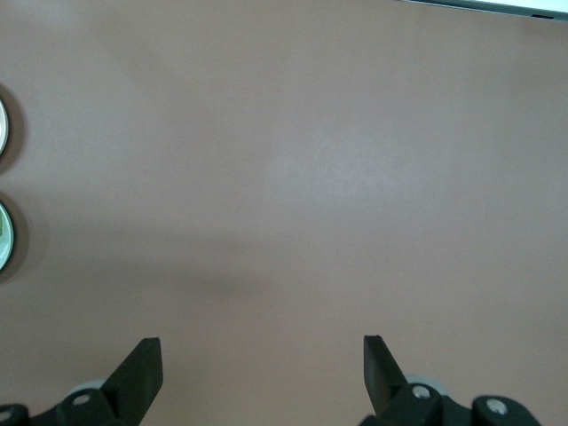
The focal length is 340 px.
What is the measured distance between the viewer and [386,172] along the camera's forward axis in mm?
644

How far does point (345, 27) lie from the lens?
62.9 cm

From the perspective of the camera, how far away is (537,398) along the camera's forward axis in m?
0.664

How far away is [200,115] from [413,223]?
449 millimetres

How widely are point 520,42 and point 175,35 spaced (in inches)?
25.13

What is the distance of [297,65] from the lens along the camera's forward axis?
63.4 centimetres

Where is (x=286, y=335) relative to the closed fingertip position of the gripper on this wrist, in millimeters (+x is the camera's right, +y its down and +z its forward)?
(11, 173, 499)

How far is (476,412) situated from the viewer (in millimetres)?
95

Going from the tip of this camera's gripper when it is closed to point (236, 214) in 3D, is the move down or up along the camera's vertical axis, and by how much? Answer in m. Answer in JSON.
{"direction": "up", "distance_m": 0.060}

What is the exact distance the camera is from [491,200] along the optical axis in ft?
2.113

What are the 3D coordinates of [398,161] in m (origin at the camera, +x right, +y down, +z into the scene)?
(0.209, -0.100, 0.642)

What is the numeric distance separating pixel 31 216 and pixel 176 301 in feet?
1.058

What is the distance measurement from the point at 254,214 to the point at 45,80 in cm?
46.7

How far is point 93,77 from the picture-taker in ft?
2.098

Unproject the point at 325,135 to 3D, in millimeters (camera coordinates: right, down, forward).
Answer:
(73, -148, 641)

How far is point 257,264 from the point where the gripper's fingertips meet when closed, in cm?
49.5

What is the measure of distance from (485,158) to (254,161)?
43.5 centimetres

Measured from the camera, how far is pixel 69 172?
0.650 meters

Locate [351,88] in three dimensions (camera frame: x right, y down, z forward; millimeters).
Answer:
(122, -234, 636)

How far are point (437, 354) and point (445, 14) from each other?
64.1 cm

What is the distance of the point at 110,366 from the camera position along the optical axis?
0.671m

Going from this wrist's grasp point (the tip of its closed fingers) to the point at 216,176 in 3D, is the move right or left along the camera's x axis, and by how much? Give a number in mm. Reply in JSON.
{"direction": "left", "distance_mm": 121}
